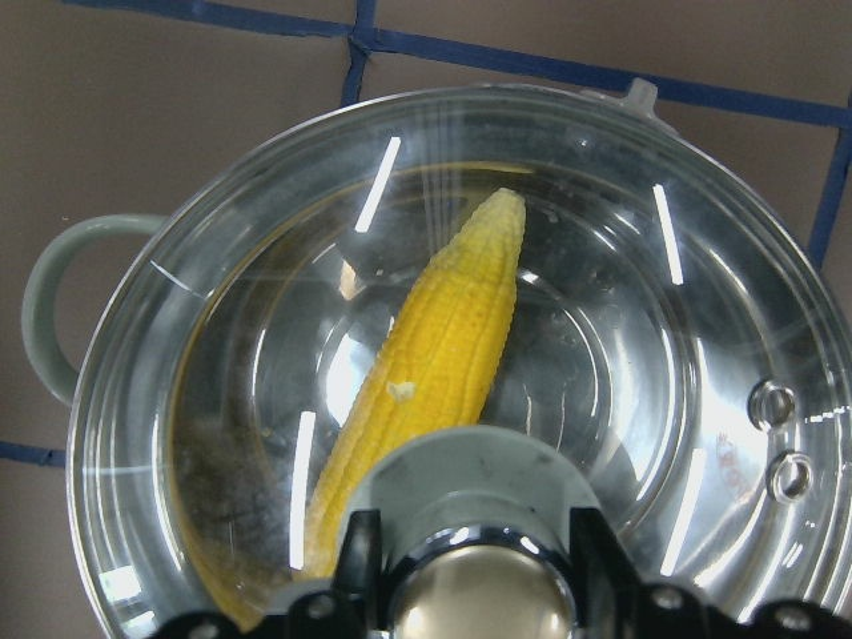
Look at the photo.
(1) How far forward must the end effector still travel before its fingertips draw even with the lid at (664,346)?
1. 97 mm 2. 179 mm
Solution: 1. 97 mm
(2) To aim straight at the corn at (427,385), how far up or down in the end effector's frame should the gripper travel?
1. 28 mm down 2. 28 mm up
Solution: 2. 28 mm up
(3) Should you shift left or right to be lined up with the lid at (664,346)?
1. left 2. right
Solution: 2. right
(4) How far does the TCP still need to travel forward to reach the level of the corn at (427,385)?
1. 32 mm 2. 70 mm
Solution: 2. 70 mm
